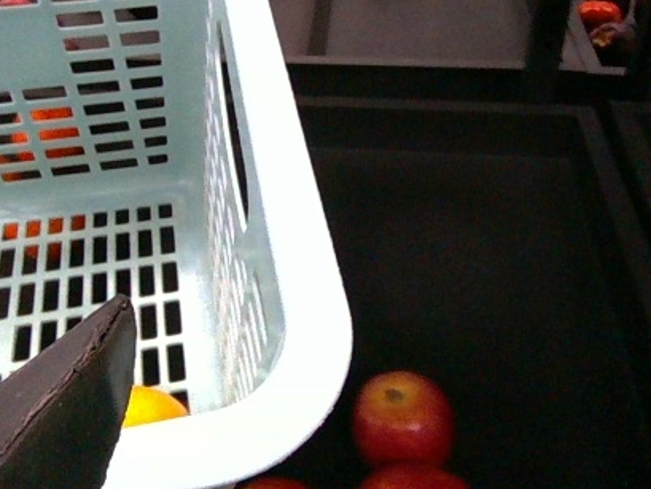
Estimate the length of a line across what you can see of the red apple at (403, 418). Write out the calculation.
Physical span ≈ 6.0 cm
Opposite edges: (403, 371), (403, 461)
Span in the image = 461 − 371 = 90 px
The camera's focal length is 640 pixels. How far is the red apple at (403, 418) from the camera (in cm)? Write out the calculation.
Distance = focal length × physical span ÷ span in the image = 640 × 6.0 ÷ 90 = 42.7 cm
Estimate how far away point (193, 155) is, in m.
0.401
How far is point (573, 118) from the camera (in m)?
0.833
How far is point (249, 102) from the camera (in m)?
0.213
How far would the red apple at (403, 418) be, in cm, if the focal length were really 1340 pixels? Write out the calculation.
Distance = focal length × physical span ÷ span in the image = 1340 × 6.0 ÷ 90 = 89.3 cm
